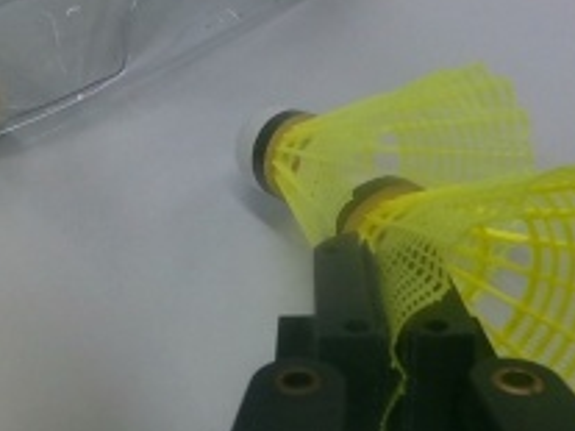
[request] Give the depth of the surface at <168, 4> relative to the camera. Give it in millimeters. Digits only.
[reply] 282
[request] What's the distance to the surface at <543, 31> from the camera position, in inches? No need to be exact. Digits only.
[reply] 9
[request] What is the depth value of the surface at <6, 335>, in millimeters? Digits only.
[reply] 171
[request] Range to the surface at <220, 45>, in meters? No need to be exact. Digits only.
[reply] 0.25
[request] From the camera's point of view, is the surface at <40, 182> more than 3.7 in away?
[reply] yes
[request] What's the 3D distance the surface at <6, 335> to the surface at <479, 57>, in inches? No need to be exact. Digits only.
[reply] 7
